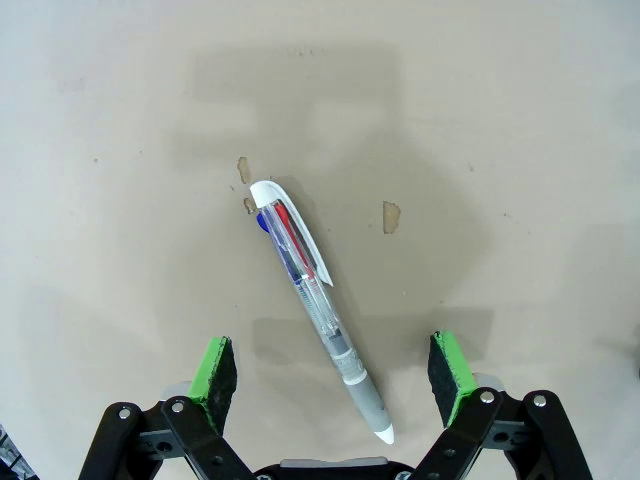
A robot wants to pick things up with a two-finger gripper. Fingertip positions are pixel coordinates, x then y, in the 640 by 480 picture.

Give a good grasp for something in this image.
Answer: [[299, 349], [380, 329]]

